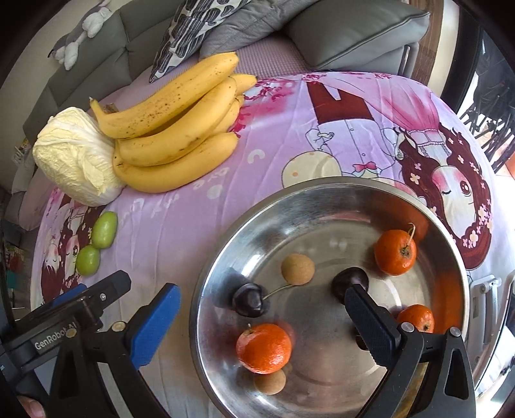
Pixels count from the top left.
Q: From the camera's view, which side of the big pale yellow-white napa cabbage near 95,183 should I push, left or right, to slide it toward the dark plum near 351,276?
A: left
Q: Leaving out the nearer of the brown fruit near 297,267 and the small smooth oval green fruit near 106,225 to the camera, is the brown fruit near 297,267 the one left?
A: no
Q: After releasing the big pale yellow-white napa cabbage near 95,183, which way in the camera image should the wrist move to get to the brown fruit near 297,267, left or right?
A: right
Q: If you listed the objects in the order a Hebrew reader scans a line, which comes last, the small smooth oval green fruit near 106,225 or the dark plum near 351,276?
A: the small smooth oval green fruit
